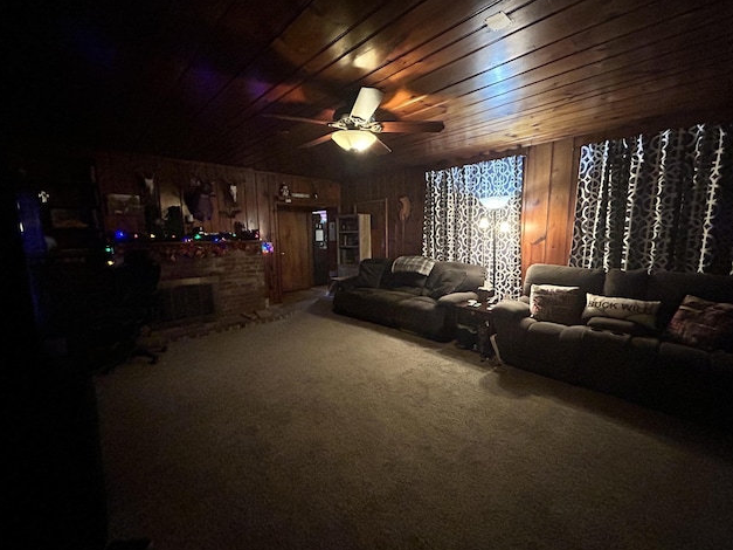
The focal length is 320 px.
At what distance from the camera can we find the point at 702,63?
1.97m

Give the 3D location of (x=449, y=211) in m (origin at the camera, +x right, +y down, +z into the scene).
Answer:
(1.22, -0.93, 4.63)

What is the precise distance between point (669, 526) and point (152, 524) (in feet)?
7.49

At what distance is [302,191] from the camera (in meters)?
5.76

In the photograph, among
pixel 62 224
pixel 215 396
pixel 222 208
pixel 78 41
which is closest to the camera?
pixel 78 41

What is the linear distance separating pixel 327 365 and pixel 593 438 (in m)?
2.10

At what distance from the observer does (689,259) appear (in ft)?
9.46

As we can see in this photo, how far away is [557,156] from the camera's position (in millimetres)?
3646

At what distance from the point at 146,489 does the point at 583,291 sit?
12.1ft

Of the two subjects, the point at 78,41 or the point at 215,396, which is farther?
the point at 215,396

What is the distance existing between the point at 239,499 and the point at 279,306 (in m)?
4.07

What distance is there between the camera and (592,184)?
3359mm

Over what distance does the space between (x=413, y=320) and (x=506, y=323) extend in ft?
3.92

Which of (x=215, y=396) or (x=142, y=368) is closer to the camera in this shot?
(x=215, y=396)

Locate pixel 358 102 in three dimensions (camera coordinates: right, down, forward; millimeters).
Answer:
(-57, -1199, 2202)

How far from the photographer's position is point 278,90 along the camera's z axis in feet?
7.43

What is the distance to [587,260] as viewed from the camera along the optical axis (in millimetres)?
3463

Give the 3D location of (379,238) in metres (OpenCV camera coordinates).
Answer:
(0.24, -0.67, 5.77)

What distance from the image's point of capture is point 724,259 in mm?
2731

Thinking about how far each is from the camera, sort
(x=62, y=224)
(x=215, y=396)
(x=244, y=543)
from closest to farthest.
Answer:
(x=244, y=543)
(x=215, y=396)
(x=62, y=224)

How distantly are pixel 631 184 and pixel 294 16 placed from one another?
11.2 feet

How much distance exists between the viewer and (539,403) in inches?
92.8
